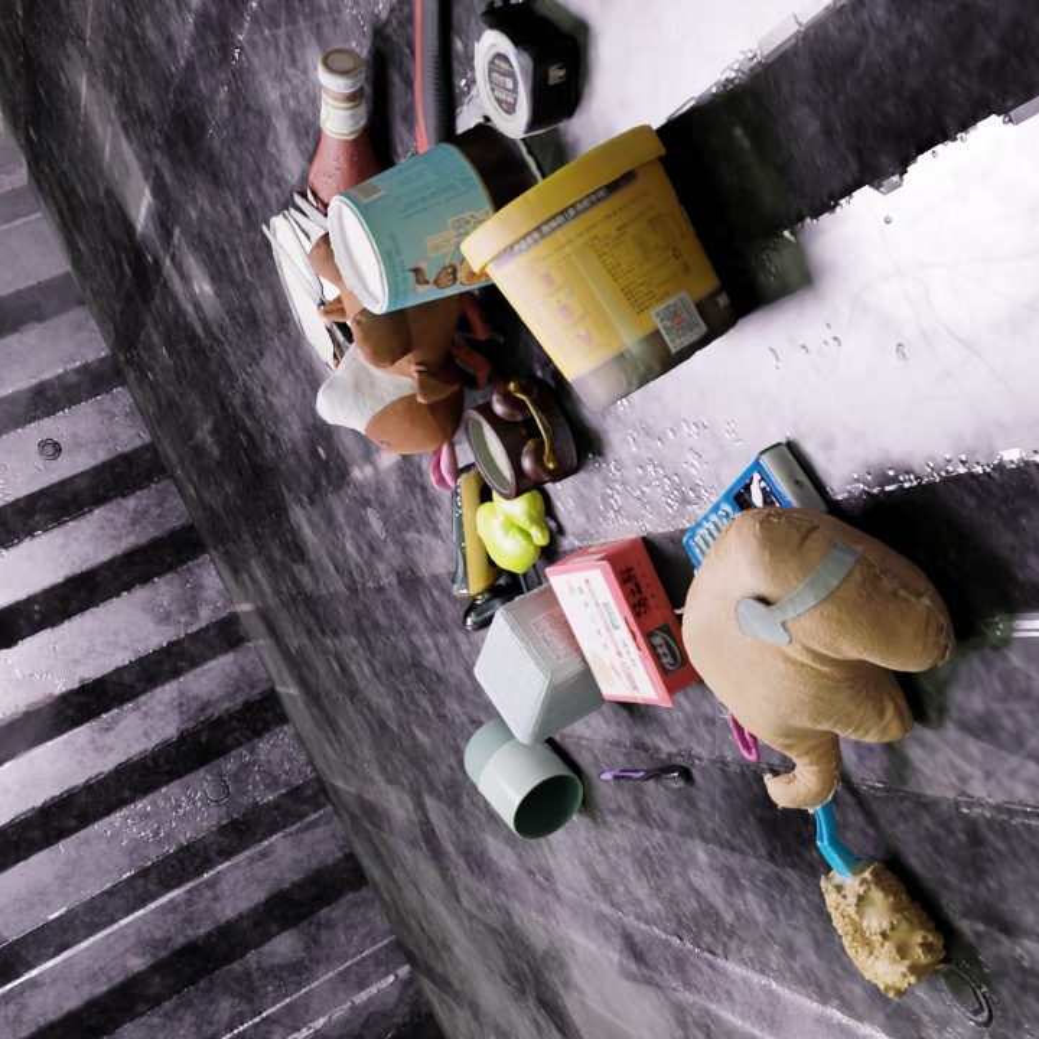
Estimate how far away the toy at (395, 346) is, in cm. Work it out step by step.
Edge pixels: (319, 237), (442, 452)
Real size across the view: about 18.4 cm
Size in the image = sqrt((442 - 319)^2 + (452 - 237)^2) = 248 px
Focal length: about 1320 px
Depth = focal length * real size / size in the image = 1320 * 18.4 / 248 = 97.9 cm
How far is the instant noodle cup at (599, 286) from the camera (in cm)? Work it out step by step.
Edge pixels: (467, 266), (659, 138)
Real size across the view: about 12.3 cm
Size in the image = sqrt((659 - 467)^2 + (266 - 138)^2) = 231 px
Depth = focal length * real size / size in the image = 1320 * 12.3 / 231 = 70.3 cm
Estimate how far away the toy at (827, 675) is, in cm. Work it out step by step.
Edge pixels: (726, 526), (904, 738)
Real size across the view: about 15.4 cm
Size in the image = sqrt((904 - 726)^2 + (738 - 526)^2) = 277 px
Depth = focal length * real size / size in the image = 1320 * 15.4 / 277 = 73.4 cm
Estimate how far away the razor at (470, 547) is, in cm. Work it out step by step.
Edge pixels: (463, 468), (504, 604)
Real size across the view: about 12.7 cm
Size in the image = sqrt((504 - 463)^2 + (604 - 468)^2) = 142 px
Depth = focal length * real size / size in the image = 1320 * 12.7 / 142 = 118.1 cm
